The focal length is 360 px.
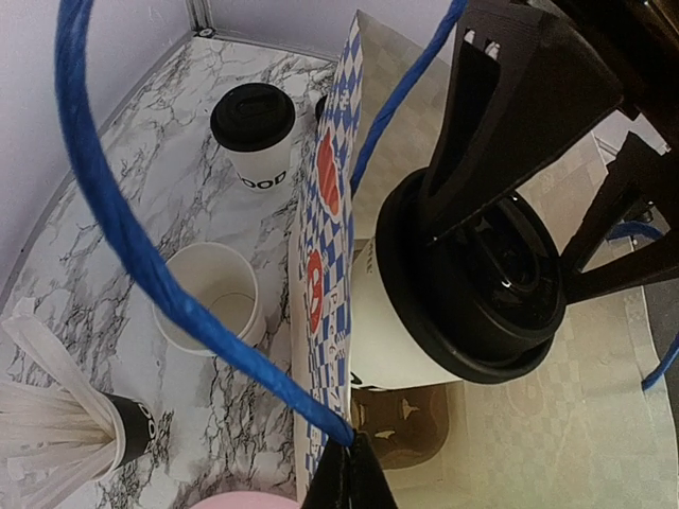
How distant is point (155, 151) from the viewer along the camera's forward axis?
0.449 m

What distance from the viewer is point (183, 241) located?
0.403m

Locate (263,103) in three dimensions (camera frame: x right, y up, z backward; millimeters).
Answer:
(-83, 160, -333)

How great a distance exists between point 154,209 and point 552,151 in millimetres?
460

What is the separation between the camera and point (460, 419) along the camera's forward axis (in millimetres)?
316

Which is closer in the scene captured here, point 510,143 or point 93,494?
point 510,143

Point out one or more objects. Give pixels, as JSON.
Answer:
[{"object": "blue cord handle", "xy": [117, 233]}]

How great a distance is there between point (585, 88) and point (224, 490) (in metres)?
0.413

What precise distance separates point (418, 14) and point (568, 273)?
52.2cm

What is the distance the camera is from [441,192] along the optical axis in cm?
9.3

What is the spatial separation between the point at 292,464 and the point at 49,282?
39.4 centimetres

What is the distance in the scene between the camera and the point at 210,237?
0.407 metres

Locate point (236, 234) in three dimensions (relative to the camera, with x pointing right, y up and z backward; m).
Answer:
(-0.130, 0.032, -0.410)

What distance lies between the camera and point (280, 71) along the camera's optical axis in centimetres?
51.5

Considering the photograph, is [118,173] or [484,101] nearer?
[484,101]

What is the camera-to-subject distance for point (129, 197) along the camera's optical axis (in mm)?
421

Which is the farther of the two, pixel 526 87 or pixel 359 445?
pixel 359 445

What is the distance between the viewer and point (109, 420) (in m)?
0.241
